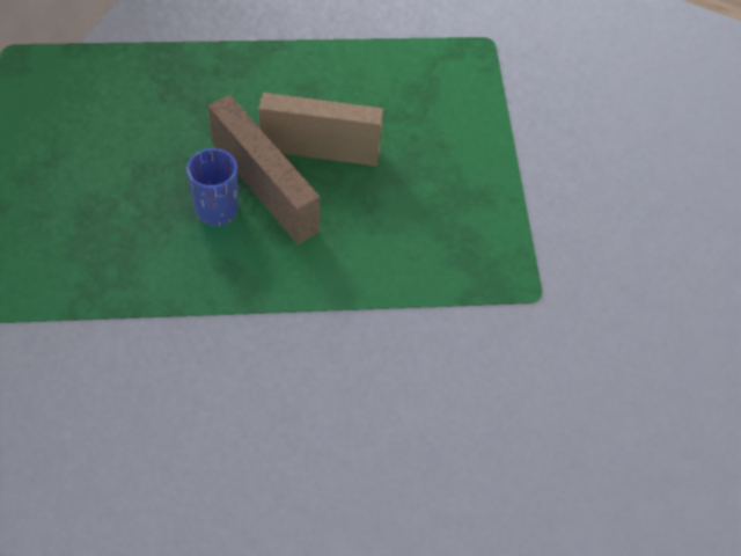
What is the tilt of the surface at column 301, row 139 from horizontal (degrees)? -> 90
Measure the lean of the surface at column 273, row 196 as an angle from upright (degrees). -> 0
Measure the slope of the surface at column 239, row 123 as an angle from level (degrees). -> 0
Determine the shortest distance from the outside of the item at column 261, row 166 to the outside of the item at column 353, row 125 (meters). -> 0.009
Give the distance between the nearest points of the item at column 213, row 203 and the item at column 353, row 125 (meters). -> 0.057
